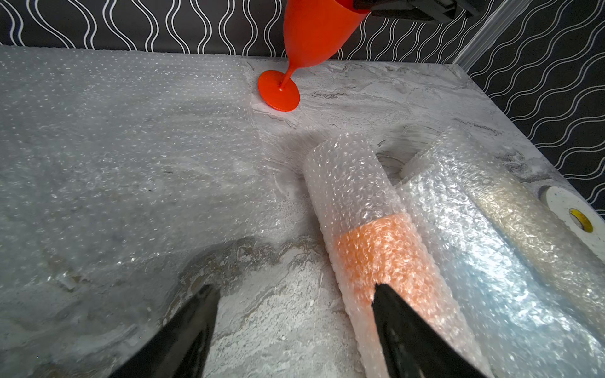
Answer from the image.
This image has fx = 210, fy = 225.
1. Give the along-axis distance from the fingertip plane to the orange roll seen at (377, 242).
Approximately 7.7 cm.
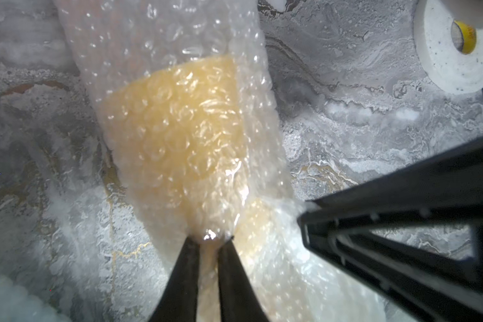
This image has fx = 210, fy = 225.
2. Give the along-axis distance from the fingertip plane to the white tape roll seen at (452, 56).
Approximately 18.0 cm.
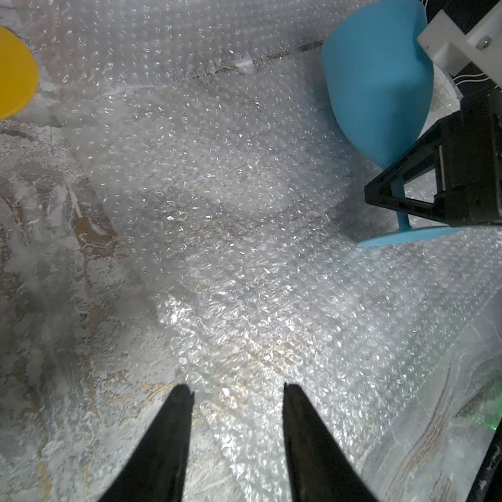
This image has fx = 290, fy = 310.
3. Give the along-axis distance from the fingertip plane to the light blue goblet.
Approximately 19.0 cm.
